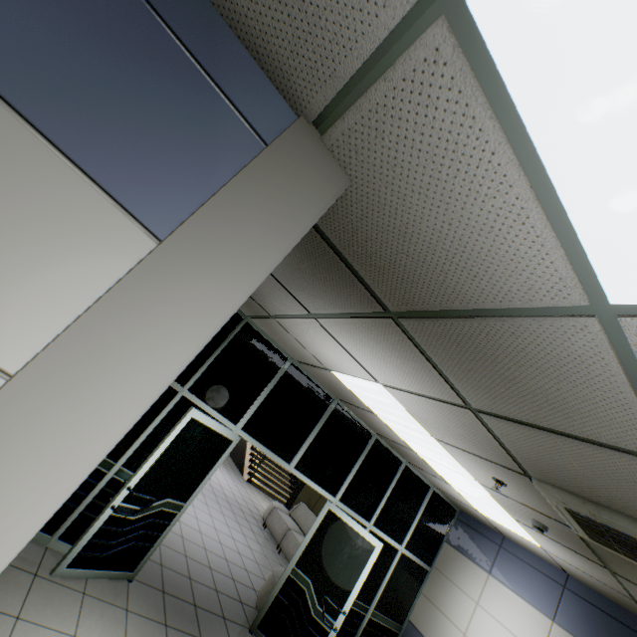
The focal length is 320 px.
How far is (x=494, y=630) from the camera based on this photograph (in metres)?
5.07

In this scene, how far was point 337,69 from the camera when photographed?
94cm

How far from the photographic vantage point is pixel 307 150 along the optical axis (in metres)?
1.16

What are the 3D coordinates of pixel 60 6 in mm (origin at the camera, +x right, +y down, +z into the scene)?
(-679, -820, 837)

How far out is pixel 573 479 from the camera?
2145 millimetres

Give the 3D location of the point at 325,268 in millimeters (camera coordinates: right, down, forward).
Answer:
(46, -307, 1946)

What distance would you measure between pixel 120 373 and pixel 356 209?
106cm

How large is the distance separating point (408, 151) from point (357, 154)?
0.66ft

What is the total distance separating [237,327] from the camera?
439 centimetres

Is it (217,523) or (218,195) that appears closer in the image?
(218,195)

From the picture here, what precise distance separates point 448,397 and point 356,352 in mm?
829

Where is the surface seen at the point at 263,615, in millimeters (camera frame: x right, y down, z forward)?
(-790, 4249, 4555)

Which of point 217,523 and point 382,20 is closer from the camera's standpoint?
point 382,20

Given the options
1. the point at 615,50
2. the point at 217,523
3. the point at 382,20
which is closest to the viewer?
the point at 615,50

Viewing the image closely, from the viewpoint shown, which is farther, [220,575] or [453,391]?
[220,575]

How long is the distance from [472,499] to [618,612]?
2.23 m

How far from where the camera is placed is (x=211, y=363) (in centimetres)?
425

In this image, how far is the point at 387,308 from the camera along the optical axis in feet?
6.22

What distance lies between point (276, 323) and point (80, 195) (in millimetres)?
2970

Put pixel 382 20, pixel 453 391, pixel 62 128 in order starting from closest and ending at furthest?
pixel 382 20 < pixel 62 128 < pixel 453 391

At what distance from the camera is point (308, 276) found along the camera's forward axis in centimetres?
219

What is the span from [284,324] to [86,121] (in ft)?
9.25

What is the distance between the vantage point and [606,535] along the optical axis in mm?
2441
